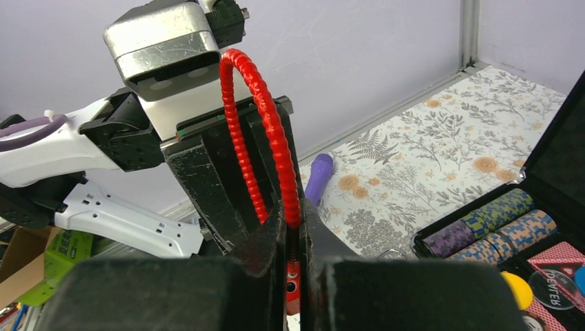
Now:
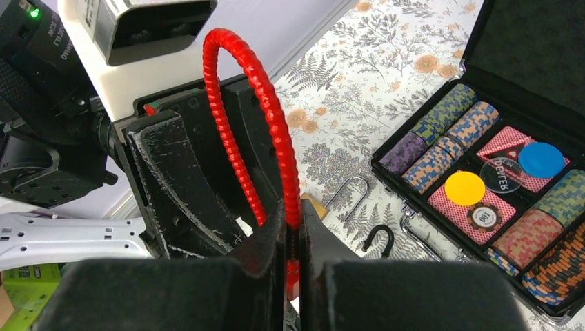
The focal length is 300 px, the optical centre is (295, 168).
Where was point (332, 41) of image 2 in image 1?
[398, 124]
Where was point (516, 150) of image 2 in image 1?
[572, 268]
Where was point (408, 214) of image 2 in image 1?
hidden
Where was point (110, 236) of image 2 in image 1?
[160, 231]
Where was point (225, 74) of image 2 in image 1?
[294, 129]
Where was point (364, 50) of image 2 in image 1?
[426, 139]
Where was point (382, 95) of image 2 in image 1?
[436, 182]
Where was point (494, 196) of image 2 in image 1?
[543, 309]
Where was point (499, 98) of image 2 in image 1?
[558, 212]
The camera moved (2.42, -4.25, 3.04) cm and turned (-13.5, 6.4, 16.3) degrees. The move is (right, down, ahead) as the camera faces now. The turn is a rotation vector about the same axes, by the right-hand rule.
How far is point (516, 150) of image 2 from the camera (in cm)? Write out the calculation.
Match in image 1: (572, 268)
Lens distortion: small
Corrected for the turn = (572, 268) rotated by (13.5, -6.4, -16.3) degrees = (517, 122)
Shift in y = 122 - 150 = -28 px
Pixels from centre = 122 - 168 = -46 px
Depth = (focal length · move down - pixels from centre · move ahead) / shift = (300 · (-4.25) - (-46) · 3.04) / (-28) = (-1275 - (-139.84)) / (-28) = -1135.16 / (-28) = 40.5 cm
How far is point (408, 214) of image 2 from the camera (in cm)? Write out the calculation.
Match in image 1: hidden, so can't triangulate
Estimated depth ≈ 42.8 cm
